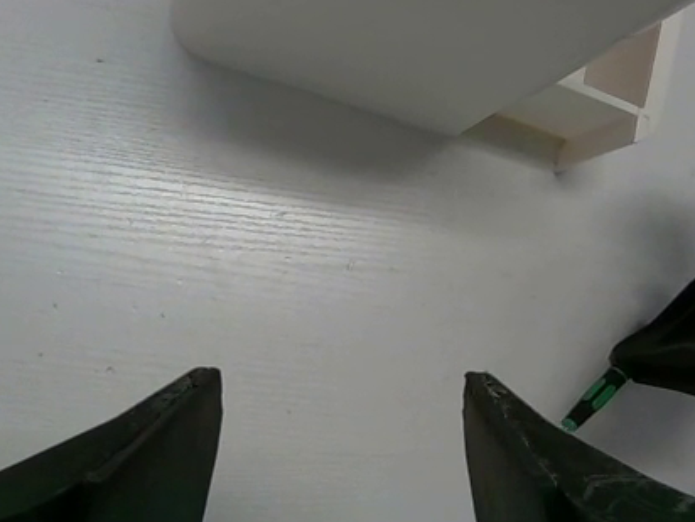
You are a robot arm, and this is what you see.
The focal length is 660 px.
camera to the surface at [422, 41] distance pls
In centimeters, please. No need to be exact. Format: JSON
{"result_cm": 31}
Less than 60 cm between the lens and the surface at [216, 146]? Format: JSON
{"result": true}
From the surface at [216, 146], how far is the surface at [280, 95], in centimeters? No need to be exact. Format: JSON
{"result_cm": 5}
